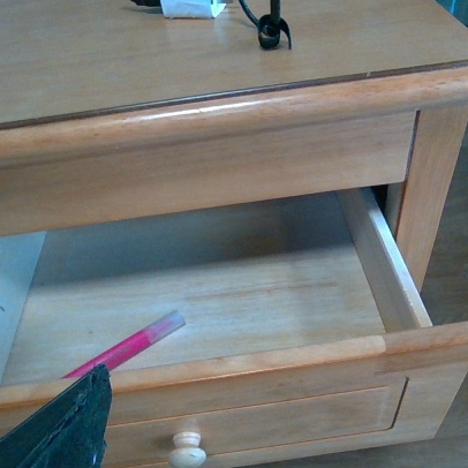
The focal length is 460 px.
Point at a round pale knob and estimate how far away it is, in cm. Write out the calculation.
Location: (187, 450)
Endpoints: (172, 451), (204, 451)
Size in pixels = 204 − 172 = 32 px
Physical size ≈ 2.1 cm
Distance from the camera = focal length × physical size / size in pixels = 460 × 2.1 / 32 = 30.2 cm
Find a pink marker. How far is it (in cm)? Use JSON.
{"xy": [125, 346], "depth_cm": 39.4}
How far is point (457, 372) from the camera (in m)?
0.281
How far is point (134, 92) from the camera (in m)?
0.296
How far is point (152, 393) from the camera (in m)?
0.266
